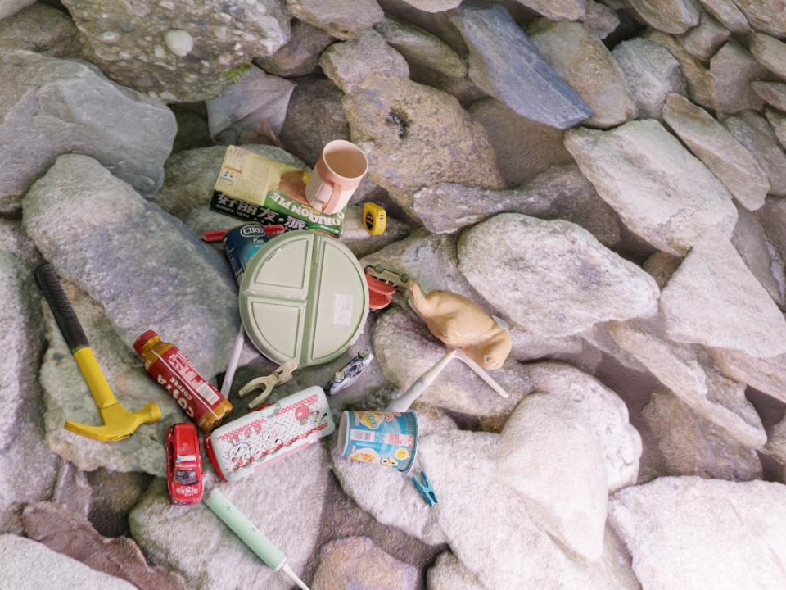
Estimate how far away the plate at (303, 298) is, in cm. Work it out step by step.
Opposite edges: (301, 231), (301, 368)
Real size ≈ 22.4 cm
Apparent size = 368 - 231 = 137 px
Focal length ≈ 750 px
Depth = focal length * real size / apparent size = 750 * 22.4 / 137 = 122.6 cm
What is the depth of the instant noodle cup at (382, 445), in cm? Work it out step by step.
Opposite edges: (337, 441), (417, 441)
Real size ≈ 12.4 cm
Apparent size = 417 - 337 = 80 px
Depth = focal length * real size / apparent size = 750 * 12.4 / 80 = 116.2 cm
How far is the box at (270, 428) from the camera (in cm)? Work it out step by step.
Opposite edges: (210, 460), (328, 404)
Real size ≈ 19.7 cm
Apparent size = sqrt((328 - 210)^2 + (460 - 404)^2) = 131 px
Depth = focal length * real size / apparent size = 750 * 19.7 / 131 = 112.8 cm
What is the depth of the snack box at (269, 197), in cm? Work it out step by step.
Opposite edges: (218, 175), (345, 217)
Real size ≈ 24.2 cm
Apparent size = sqrt((345 - 218)^2 + (217 - 175)^2) = 134 px
Depth = focal length * real size / apparent size = 750 * 24.2 / 134 = 135.4 cm
